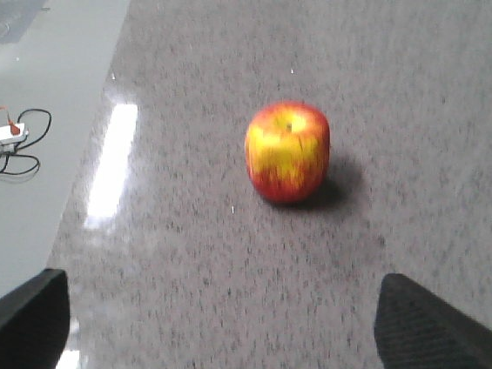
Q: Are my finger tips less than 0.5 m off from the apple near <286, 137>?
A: yep
